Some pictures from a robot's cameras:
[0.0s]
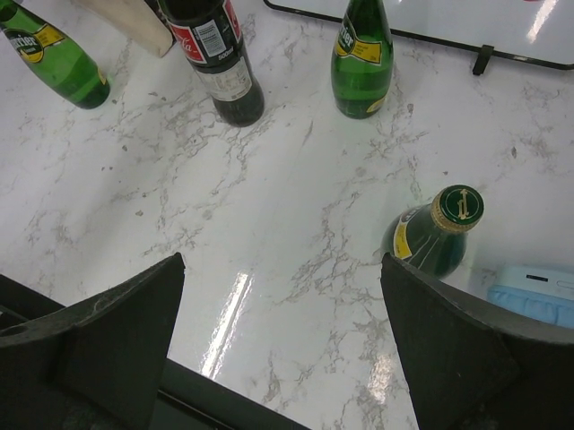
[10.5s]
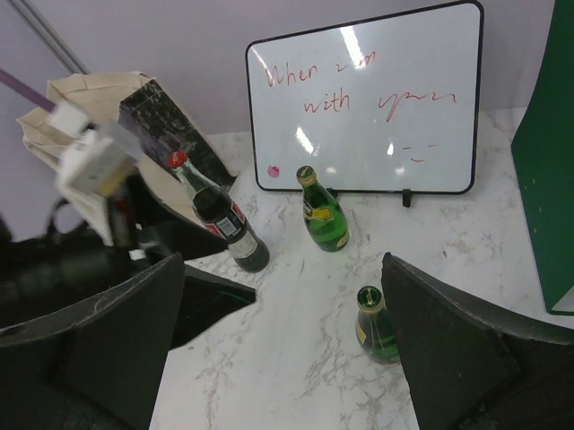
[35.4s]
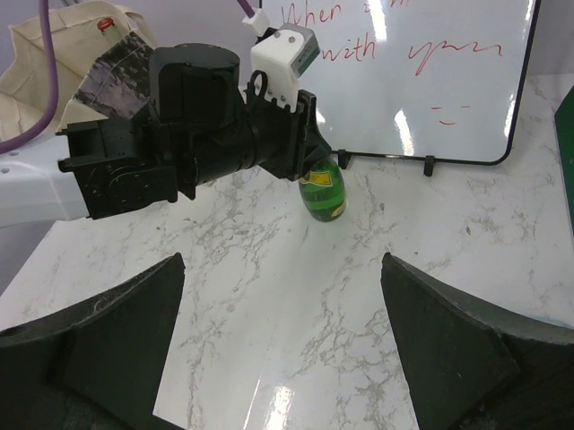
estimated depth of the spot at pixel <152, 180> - 0.288 metres
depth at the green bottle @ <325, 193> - 0.500 metres
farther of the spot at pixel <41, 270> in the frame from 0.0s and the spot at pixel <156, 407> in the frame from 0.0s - The spot at pixel <41, 270> in the frame from 0.0s
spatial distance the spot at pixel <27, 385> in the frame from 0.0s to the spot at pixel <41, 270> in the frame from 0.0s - 0.473 metres
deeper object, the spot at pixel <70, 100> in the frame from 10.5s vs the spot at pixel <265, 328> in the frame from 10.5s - The spot at pixel <70, 100> in the frame from 10.5s
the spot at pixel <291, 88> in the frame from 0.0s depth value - 0.473 metres
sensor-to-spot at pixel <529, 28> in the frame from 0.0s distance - 0.389 metres
